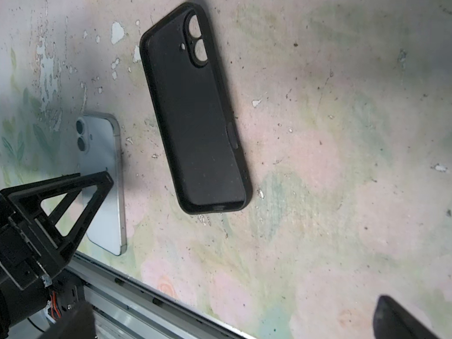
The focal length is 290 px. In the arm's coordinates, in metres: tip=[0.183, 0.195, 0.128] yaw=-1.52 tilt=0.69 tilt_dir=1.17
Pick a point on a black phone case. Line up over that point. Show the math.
Black phone case: pixel (186, 83)
Going straight down, the gripper lands at: (334, 203)
Gap right in the image: about -0.123 m
Gap up in the image: about 0.070 m
Image right, in the arm's axes = (cos(yaw), sin(yaw)) = (cos(-1.52), sin(-1.52)) = (0.051, -0.999)
Image up, in the arm's axes = (-sin(yaw), cos(yaw)) = (0.999, 0.051)
Move = gap right * image right + gap up * image up = -0.123 * (0.051, -0.999) + 0.070 * (0.999, 0.051) = (0.064, 0.126) m
Target = tip + move = (0.183, 0.195) + (0.064, 0.126) = (0.247, 0.321) m
Distance to move = sqrt(0.064^2 + 0.126^2) = 0.141 m
Already lined up (within 0.02 m)? 0.141 >= 0.02, so no
